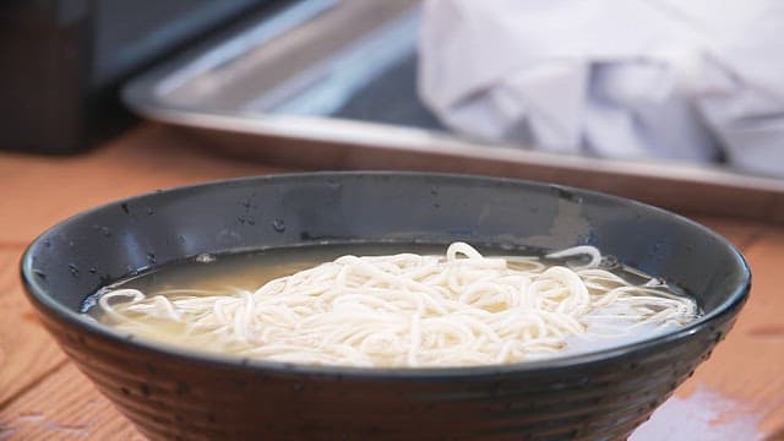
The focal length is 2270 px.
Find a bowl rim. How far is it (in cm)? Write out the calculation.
Location: (382, 371)
Edge pixels: (25, 288), (745, 298)
Size in the image = sqrt((745 - 25)**2 + (298 - 288)**2) = 720 px
Physical size ~ 19.8 cm
Distance = focal length * physical size / size in the image = 2270 * 19.8 / 720 = 62.4 cm
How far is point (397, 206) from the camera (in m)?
0.80
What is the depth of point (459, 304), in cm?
70.3
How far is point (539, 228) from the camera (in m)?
0.79
